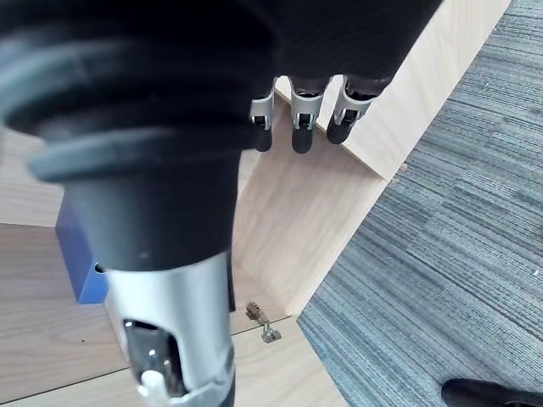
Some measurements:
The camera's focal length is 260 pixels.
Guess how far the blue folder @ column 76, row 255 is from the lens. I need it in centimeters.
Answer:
About 41.5 cm.
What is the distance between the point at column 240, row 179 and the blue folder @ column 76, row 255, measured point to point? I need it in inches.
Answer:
Around 18.7 in.
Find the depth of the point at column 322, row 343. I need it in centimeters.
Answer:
Approximately 66.0 cm.
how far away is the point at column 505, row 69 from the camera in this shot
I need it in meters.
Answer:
0.502 m, roughly.
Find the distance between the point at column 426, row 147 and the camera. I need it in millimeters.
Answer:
Close to 577 mm.
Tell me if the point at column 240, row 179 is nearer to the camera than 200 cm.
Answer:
yes
